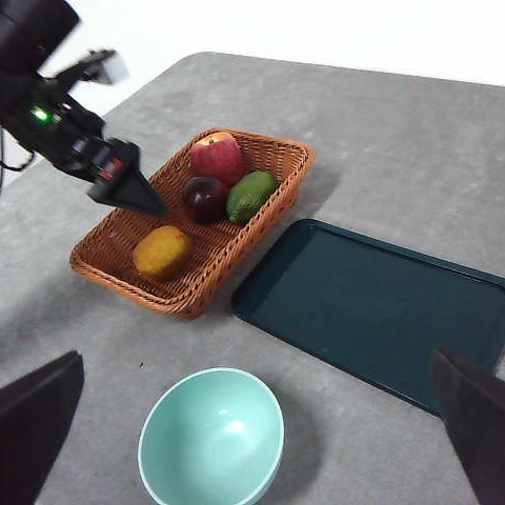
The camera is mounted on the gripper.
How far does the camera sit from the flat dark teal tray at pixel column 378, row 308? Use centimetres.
The camera is 48.8 cm from the flat dark teal tray at pixel column 378, row 308.
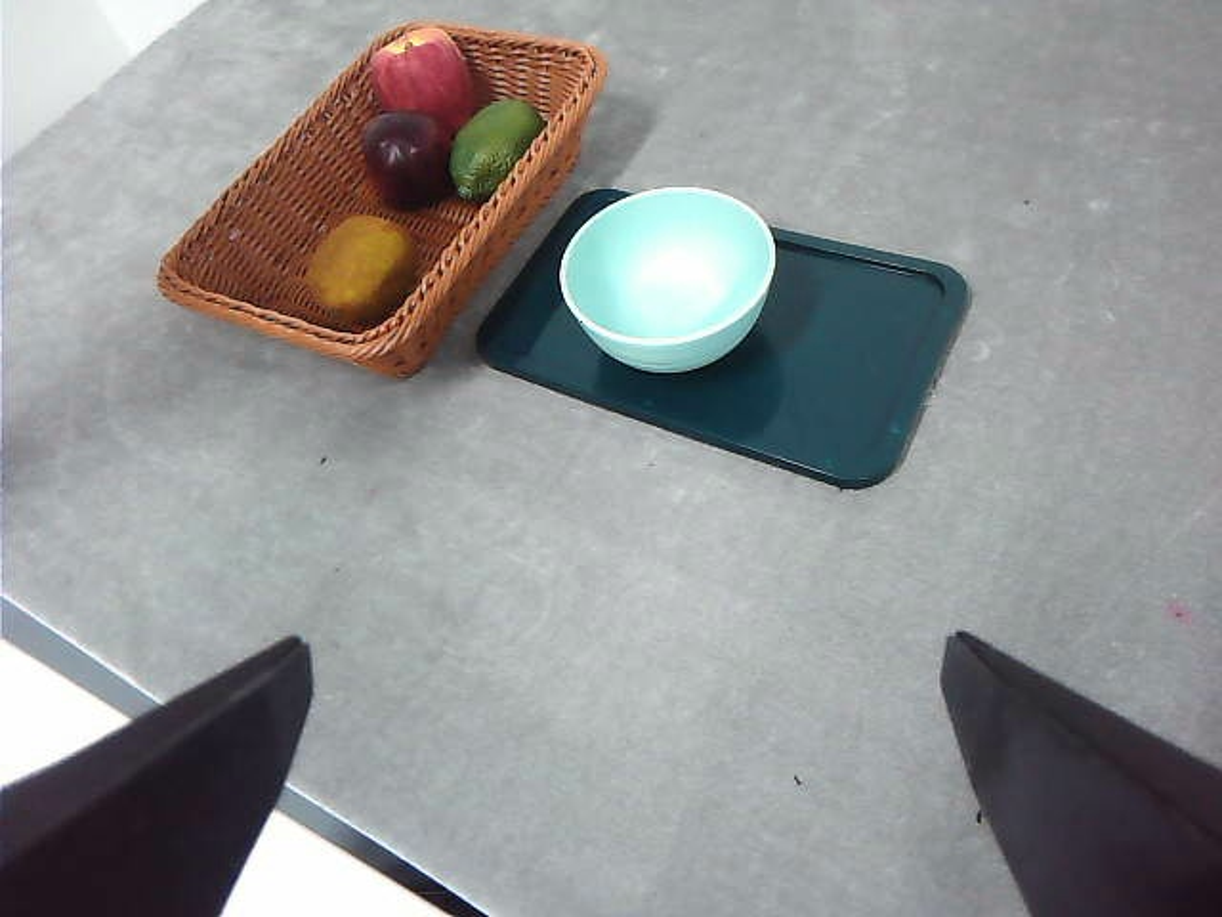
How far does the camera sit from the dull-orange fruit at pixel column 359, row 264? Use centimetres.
The camera is 52.2 cm from the dull-orange fruit at pixel column 359, row 264.
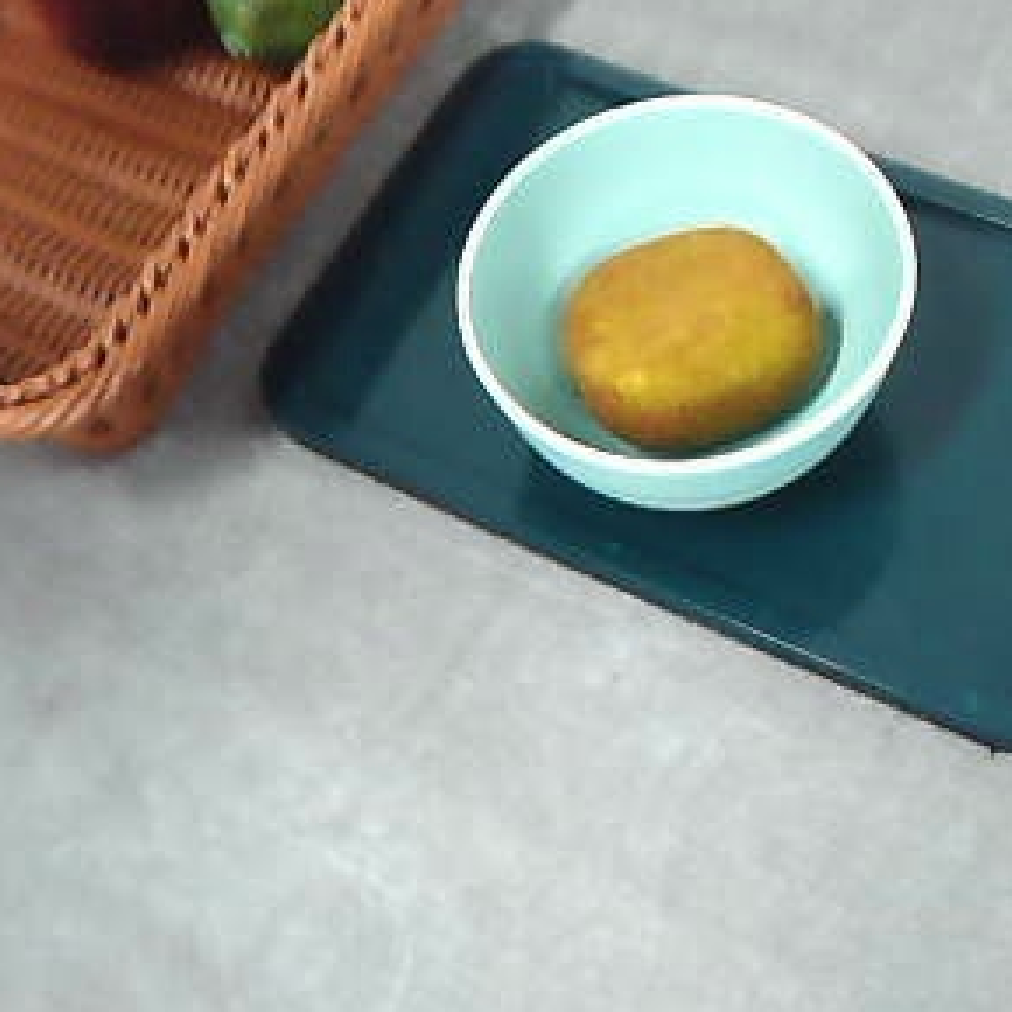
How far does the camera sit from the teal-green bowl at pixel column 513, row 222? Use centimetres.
The camera is 43.5 cm from the teal-green bowl at pixel column 513, row 222.
